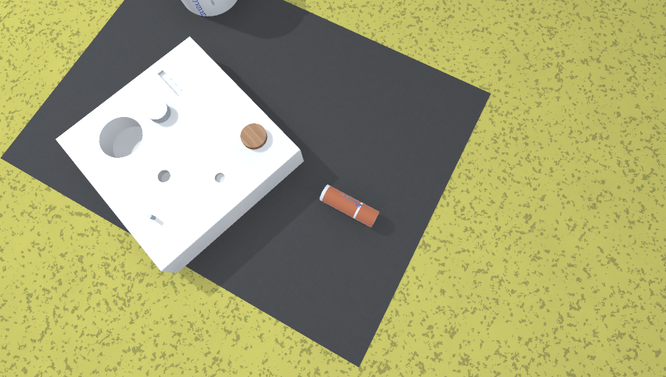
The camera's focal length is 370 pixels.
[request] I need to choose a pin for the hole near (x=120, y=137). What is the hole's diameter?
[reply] About 5.1 centimeters.
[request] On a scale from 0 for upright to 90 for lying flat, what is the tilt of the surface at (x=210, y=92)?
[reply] About 90 degrees.
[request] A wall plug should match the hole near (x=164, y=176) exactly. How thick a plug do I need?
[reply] About 1.4 centimeters.
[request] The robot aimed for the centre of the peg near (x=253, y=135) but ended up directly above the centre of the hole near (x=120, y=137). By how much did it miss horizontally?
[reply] About 15.7 centimeters.
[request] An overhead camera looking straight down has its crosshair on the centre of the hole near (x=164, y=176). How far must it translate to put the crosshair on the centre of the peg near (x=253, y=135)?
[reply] About 11.1 centimeters.
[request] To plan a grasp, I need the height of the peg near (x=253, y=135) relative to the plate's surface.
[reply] About 0.7 centimeters.
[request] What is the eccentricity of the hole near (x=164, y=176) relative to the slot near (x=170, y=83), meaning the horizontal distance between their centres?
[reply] About 11.7 centimeters.
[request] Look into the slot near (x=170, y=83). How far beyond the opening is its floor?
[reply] About 0.4 centimeters.
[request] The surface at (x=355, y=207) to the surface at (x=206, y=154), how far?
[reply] About 18.1 centimeters.
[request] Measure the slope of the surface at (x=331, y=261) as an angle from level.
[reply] About 0 degrees.
